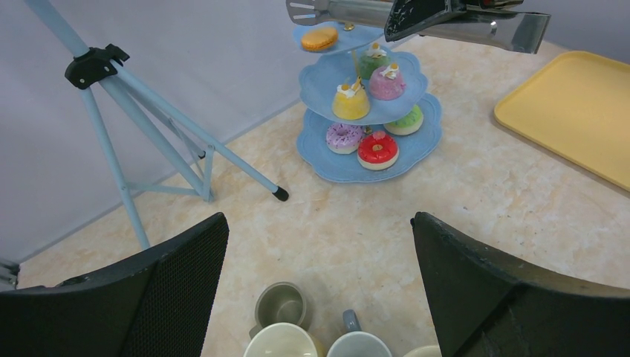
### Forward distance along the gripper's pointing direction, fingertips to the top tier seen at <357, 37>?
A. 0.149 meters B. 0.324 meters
B.

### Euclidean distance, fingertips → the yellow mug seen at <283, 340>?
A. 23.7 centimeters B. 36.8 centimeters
A.

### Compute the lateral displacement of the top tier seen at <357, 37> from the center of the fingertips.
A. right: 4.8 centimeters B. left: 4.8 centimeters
A.

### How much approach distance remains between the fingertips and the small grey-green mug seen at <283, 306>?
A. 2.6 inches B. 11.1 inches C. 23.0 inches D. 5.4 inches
A.

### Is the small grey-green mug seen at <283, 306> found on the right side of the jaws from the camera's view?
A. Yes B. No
B.

